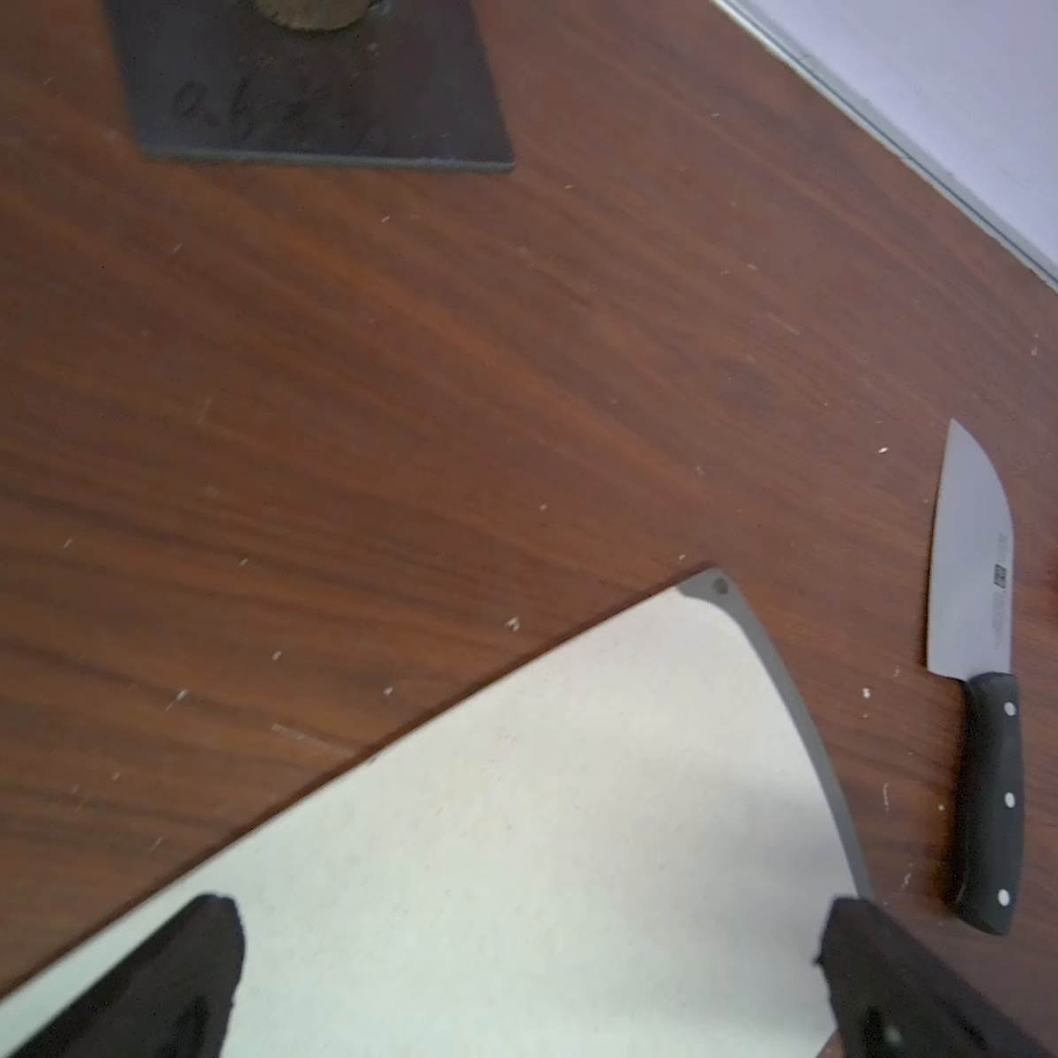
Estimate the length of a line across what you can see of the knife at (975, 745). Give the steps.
Real span: about 26.8 cm
Edge pixels: (962, 425), (984, 930)
Apparent span = sqrt((984 - 962)^2 + (930 - 425)^2) = 505 px
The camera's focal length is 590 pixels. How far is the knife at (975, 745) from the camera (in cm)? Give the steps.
Depth = focal length * real span / apparent span = 590 * 26.8 / 505 = 31.3 cm
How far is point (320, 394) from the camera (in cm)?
21.9
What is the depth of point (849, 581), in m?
0.315
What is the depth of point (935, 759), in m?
0.321
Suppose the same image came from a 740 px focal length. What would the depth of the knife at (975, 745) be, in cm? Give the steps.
Depth = focal length * real span / apparent span = 740 * 26.8 / 505 = 39.3 cm
